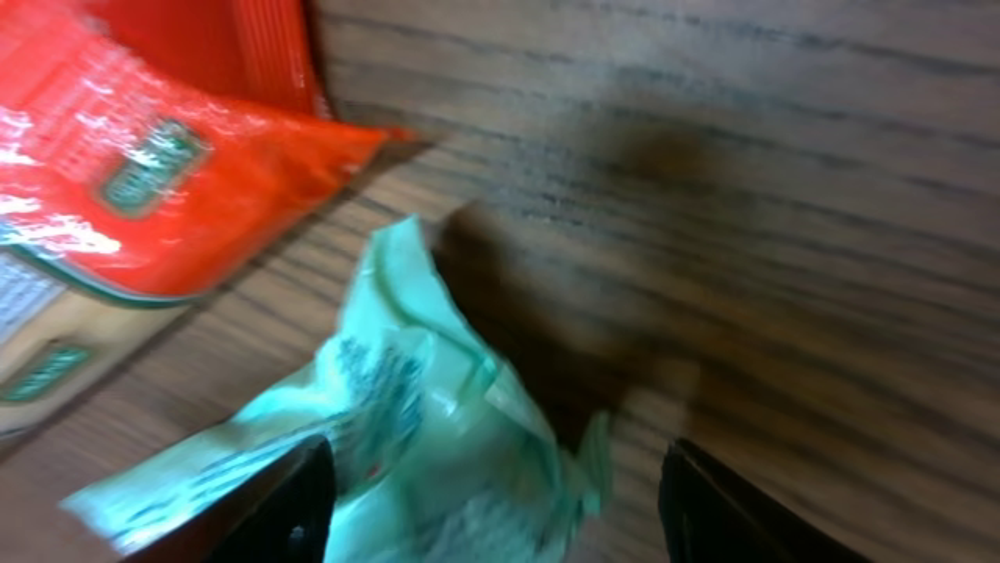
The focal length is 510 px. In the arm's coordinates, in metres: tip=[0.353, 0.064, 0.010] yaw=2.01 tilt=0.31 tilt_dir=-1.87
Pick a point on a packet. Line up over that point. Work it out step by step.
Packet: pixel (463, 487)
Spot straight below the gripper: (494, 465)
Offset right in the image ≈ -0.003 m
Offset up in the image ≈ 0.000 m
Image right, in the arm's axes = (cos(yaw), sin(yaw)) = (cos(2.01), sin(2.01)) = (-0.425, 0.905)
Image up, in the arm's axes = (-sin(yaw), cos(yaw)) = (-0.905, -0.425)
Move = offset right × image right + offset up × image up = -0.003 × (-0.425, 0.905) + 0.000 × (-0.905, -0.425) = (0.001, -0.003) m
Goal = tip + move = (0.353, 0.064) + (0.001, -0.003) = (0.354, 0.061) m
Distance to move = √(0.001² + (-0.003)²) = 0.003 m
Already lined up (within 0.02 m)? 0.003 < 0.02, so yes
